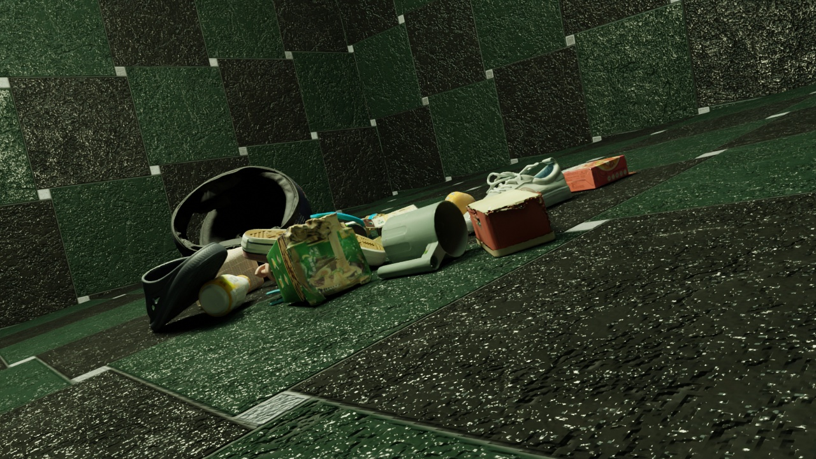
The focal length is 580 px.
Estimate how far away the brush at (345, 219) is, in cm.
138.1
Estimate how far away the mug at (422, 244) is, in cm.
85.1
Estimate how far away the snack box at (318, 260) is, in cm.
86.6
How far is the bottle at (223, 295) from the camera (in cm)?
99.1
